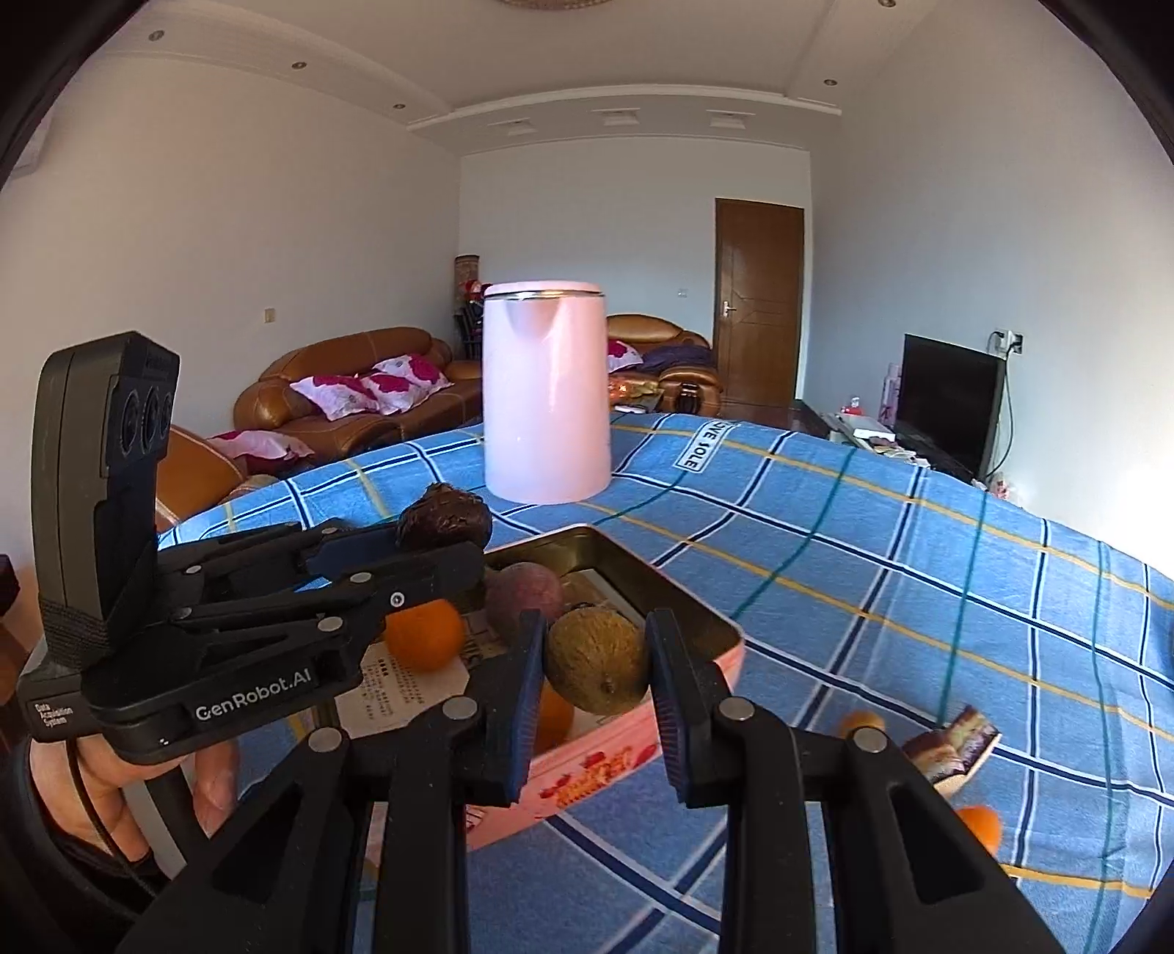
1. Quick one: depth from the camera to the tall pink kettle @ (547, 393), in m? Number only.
0.406
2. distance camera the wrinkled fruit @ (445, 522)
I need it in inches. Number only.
6.0
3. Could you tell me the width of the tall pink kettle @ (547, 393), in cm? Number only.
12.5
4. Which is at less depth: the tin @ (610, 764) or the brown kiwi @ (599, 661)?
brown kiwi
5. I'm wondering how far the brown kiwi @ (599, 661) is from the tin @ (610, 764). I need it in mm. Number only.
96
